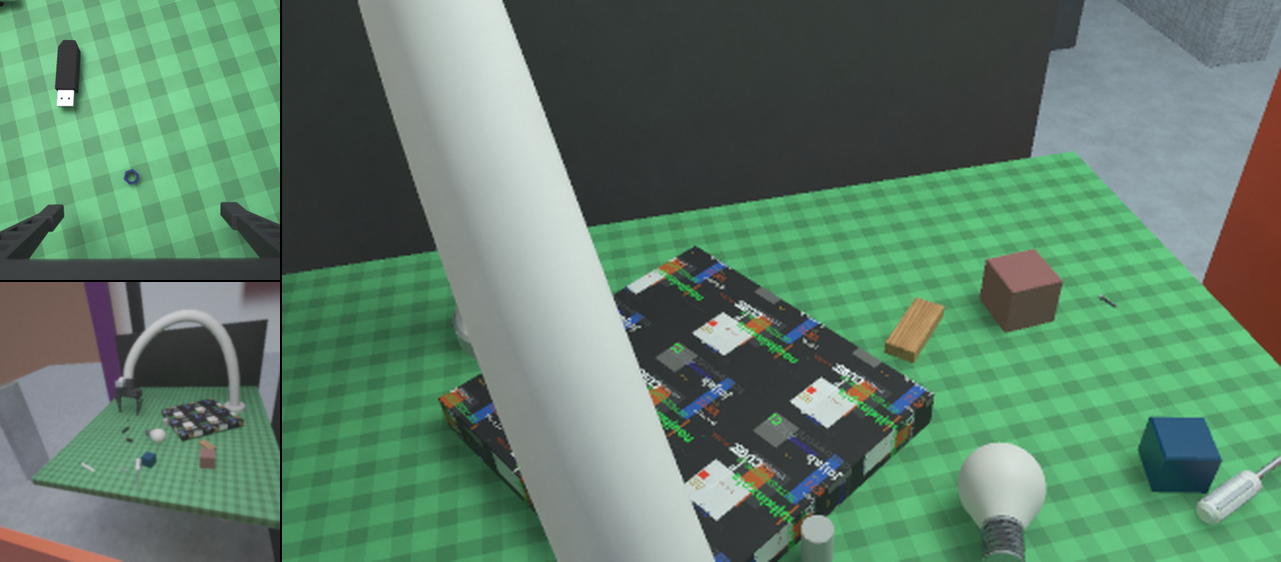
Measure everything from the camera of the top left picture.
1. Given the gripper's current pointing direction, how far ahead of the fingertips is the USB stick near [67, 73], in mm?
About 37 millimeters.
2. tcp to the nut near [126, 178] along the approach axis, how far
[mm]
About 24 millimeters.
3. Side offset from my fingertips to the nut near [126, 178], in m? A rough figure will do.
Left 0.01 meters.
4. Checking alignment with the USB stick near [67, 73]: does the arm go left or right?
Left.
